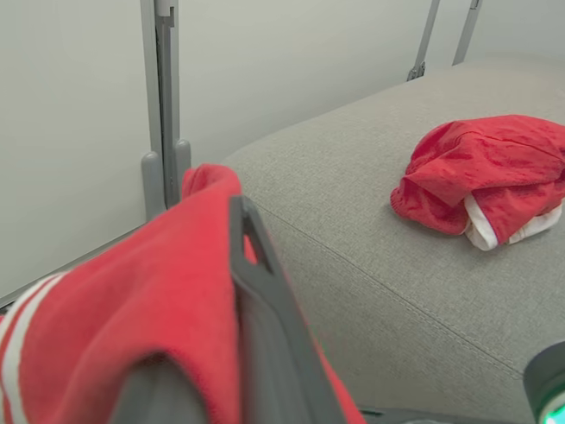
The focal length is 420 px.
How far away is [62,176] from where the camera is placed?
677 millimetres

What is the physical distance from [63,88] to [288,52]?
555 millimetres

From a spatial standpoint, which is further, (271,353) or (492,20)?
(492,20)

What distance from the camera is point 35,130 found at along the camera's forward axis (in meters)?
0.605

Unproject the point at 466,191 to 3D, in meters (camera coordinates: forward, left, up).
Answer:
(0.413, -0.172, 0.020)

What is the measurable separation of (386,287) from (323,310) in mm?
75

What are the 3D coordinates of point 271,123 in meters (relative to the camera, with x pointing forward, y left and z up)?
(1.073, 0.027, 0.227)

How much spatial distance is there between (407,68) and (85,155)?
49.09 inches

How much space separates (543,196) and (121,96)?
2.038ft

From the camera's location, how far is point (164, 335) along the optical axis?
65mm

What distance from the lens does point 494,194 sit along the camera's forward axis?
1.386 ft

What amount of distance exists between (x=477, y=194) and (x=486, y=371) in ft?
0.530

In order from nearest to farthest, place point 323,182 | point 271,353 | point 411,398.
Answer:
point 271,353 → point 411,398 → point 323,182

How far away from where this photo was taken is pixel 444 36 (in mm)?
1551

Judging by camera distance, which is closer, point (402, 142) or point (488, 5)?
point (402, 142)

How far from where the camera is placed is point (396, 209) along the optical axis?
474mm

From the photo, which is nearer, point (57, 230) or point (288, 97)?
point (57, 230)

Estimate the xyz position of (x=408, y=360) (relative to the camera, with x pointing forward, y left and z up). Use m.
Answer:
(0.416, -0.117, -0.138)

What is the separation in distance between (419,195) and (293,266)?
0.156 metres

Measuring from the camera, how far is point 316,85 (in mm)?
1156

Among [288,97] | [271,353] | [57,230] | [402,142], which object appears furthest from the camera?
[288,97]

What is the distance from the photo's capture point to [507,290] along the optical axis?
0.415 m

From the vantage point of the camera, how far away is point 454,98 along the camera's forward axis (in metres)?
0.796
